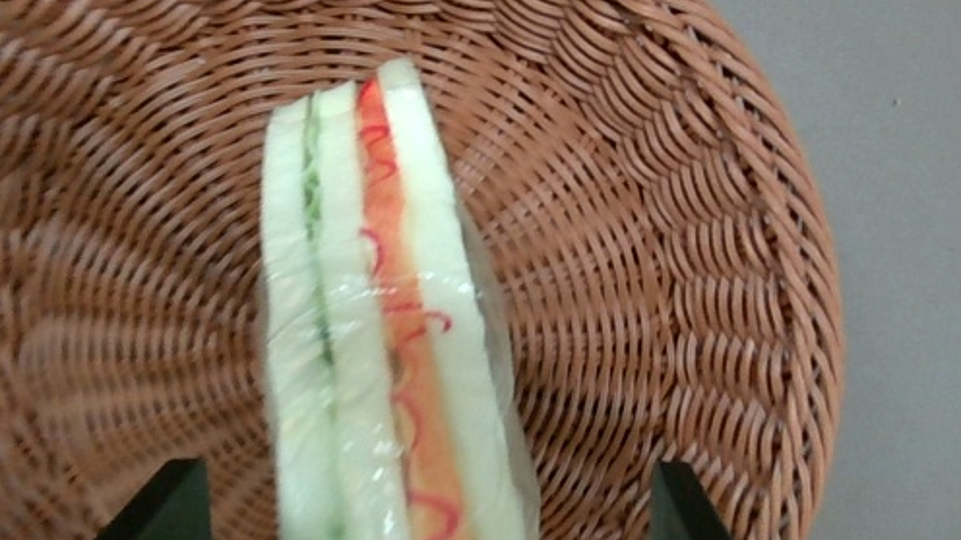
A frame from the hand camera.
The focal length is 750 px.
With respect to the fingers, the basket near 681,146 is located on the right.
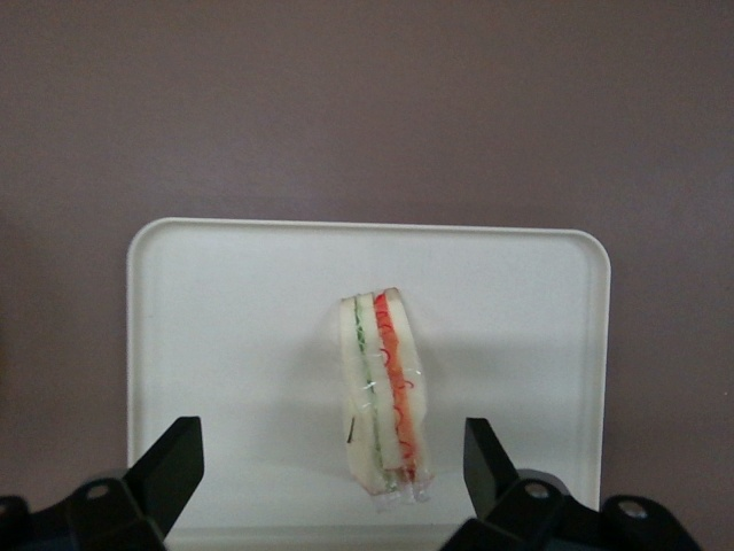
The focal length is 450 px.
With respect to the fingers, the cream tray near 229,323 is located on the left.
